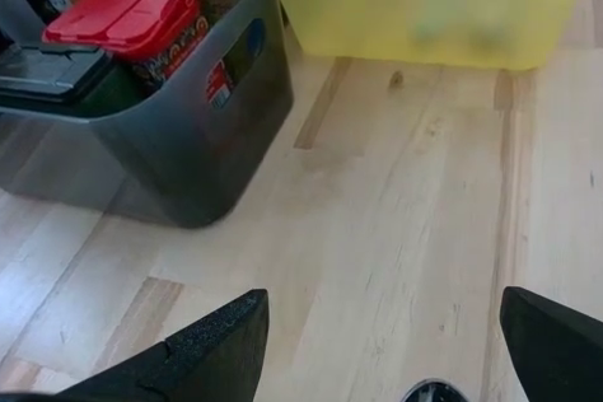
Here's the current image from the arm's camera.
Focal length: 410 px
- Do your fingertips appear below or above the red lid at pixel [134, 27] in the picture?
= below
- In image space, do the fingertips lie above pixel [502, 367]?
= yes
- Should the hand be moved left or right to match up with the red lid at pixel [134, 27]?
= left
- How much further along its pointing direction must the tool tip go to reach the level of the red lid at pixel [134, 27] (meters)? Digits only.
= 0.095
